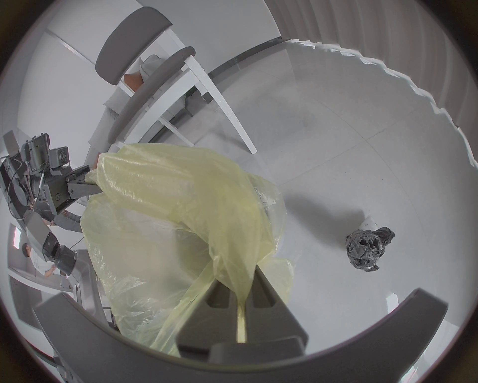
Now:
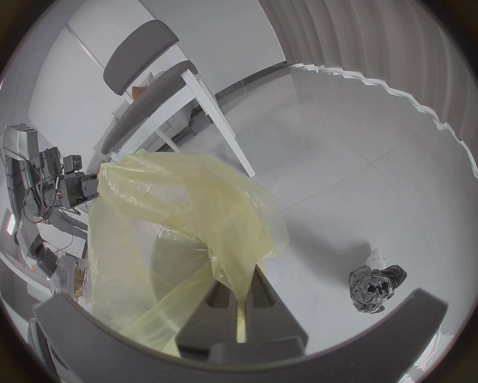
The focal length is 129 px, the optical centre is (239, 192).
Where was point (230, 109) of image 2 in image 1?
[226, 88]
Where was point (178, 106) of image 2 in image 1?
[182, 92]
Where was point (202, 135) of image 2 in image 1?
[200, 115]
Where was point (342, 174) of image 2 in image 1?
[338, 149]
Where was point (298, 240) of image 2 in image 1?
[299, 209]
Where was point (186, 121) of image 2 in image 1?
[182, 103]
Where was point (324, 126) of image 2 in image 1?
[321, 104]
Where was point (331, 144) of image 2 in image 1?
[328, 121]
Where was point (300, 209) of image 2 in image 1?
[300, 181]
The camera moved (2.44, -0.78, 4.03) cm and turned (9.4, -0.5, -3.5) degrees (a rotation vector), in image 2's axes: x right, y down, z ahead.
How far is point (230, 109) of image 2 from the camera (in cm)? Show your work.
Same point in image 1: (226, 88)
Lens distortion: too large to triangulate
Estimated depth ≈ 109.9 cm
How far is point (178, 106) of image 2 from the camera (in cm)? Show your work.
Same point in image 1: (182, 92)
Lens distortion: too large to triangulate
Estimated depth ≈ 28.0 cm
